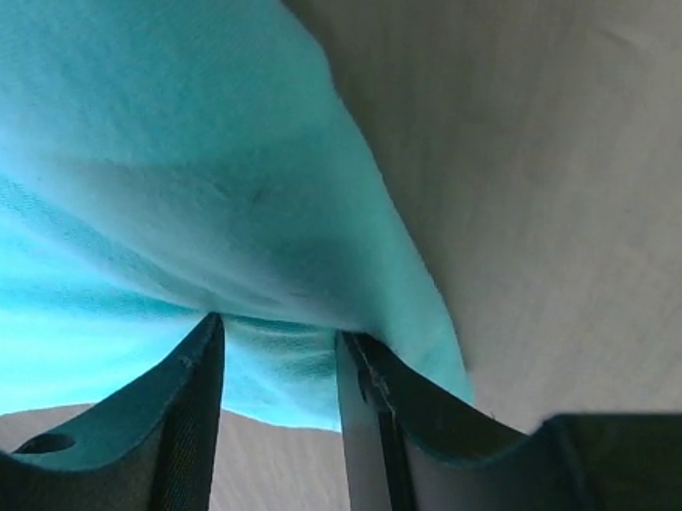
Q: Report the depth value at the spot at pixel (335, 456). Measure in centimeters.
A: roughly 22.8 cm
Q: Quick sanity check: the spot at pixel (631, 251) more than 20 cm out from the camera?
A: no
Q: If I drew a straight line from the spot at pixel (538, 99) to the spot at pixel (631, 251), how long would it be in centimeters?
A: roughly 3.8 cm
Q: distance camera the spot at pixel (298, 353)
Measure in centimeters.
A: roughly 15.1 cm
